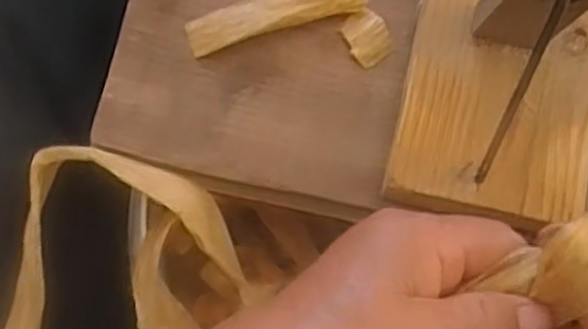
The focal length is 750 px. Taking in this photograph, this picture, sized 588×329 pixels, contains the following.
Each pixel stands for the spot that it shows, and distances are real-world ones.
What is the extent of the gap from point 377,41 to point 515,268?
156 millimetres

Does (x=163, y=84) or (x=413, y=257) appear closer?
(x=413, y=257)

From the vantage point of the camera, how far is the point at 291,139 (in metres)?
0.368

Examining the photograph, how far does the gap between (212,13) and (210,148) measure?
0.229ft

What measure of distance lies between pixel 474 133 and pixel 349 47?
76 millimetres

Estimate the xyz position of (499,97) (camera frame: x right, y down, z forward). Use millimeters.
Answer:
(95, -31, 356)

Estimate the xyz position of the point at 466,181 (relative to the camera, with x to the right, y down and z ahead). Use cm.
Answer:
(7.7, 0.8, 34.3)

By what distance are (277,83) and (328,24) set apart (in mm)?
40

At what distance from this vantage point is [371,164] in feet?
1.209

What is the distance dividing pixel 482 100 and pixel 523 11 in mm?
50

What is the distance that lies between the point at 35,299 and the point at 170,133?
10.0 centimetres

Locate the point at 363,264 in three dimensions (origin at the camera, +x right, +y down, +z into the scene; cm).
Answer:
(2.2, 3.2, 24.2)

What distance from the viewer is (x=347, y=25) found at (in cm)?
38.2

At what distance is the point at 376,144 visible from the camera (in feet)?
1.219

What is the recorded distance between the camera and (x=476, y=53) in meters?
0.362

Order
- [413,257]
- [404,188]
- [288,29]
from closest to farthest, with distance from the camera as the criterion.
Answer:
[413,257]
[404,188]
[288,29]

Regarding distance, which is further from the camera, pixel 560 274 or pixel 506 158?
pixel 506 158

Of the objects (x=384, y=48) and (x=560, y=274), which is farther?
(x=384, y=48)

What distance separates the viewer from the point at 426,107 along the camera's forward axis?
35.5cm

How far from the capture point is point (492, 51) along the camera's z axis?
362 millimetres

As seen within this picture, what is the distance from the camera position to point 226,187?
35.9 cm

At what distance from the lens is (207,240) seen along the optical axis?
34.2 centimetres

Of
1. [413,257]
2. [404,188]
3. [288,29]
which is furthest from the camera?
[288,29]
